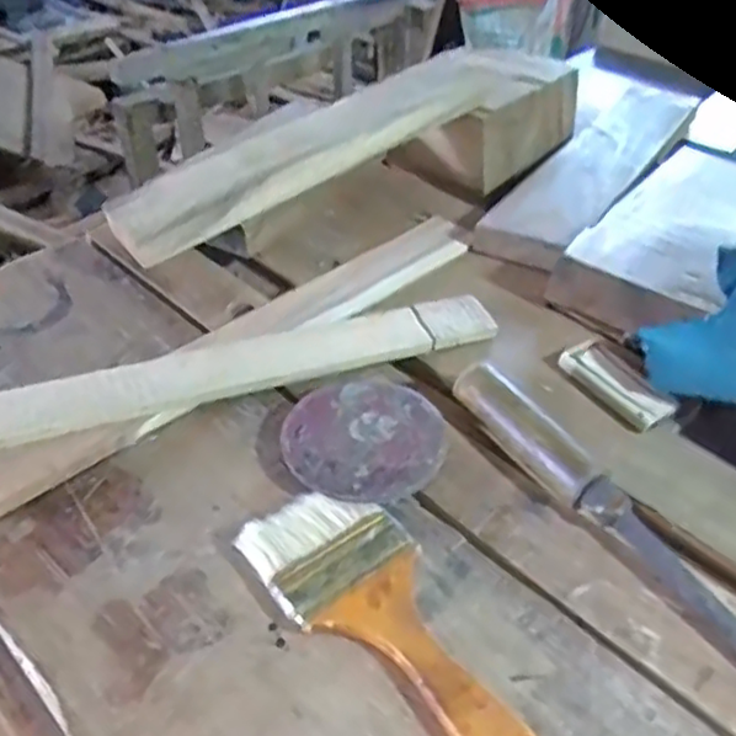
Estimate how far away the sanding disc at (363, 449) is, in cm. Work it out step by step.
Opposite edges: (279, 440), (446, 440)
True span ≈ 9.8 cm
Span in pixels = 446 − 279 = 167 px
Focal length ≈ 760 px
Distance from the camera = focal length × true span ÷ span in pixels = 760 × 9.8 ÷ 167 = 44.6 cm
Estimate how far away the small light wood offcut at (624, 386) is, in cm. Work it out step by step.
Opposite edges: (570, 347), (663, 421)
True span ≈ 7.6 cm
Span in pixels = √((663 − 570)² + (421 − 347)²) = 119 px
Distance from the camera = focal length × true span ÷ span in pixels = 760 × 7.6 ÷ 119 = 48.5 cm
